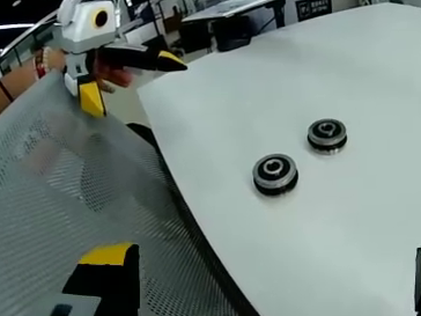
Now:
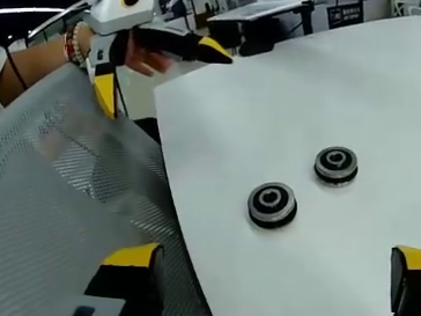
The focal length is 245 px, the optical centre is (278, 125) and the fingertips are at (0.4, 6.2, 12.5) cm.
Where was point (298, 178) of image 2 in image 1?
[295, 148]
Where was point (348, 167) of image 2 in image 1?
[338, 135]
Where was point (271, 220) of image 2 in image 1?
[275, 187]
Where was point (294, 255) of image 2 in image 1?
[300, 221]
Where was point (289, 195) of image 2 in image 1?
[290, 164]
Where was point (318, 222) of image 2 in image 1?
[317, 189]
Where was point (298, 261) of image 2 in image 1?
[305, 226]
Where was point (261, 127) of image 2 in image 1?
[251, 110]
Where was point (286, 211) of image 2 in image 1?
[288, 178]
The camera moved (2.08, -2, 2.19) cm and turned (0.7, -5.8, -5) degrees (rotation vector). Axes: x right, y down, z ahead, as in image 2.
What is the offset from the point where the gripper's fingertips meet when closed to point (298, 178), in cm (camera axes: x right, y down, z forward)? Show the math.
Same point in image 1: (295, 148)
Lens distortion: too large to triangulate
Depth by eye ≈ 24.7 cm
Right of the camera = (x − centre x) × depth / focal length = (298 − 278) × 24.7 / 245 = 2.0 cm
Down from the camera = (y − centre y) × depth / focal length = (178 − 125) × 24.7 / 245 = 5.3 cm
Offset = (right, down, depth) − fingertips = (2.0, 5.3, 24.7) − (0.4, 6.2, 12.5) = (1.6, -0.9, 12.2) cm
Between the fingers? no
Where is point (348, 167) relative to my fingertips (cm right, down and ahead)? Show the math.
Same point in image 1: (338, 135)
Lens distortion: too large to triangulate
Depth by eye ≈ 22.4 cm
Right of the camera ≈ 6.7 cm
Down from the camera ≈ 3.9 cm
Offset = (right, down, depth) − fingertips = (6.7, 3.9, 22.4) − (0.4, 6.2, 12.5) = (6.3, -2.3, 9.9) cm
Between the fingers? no
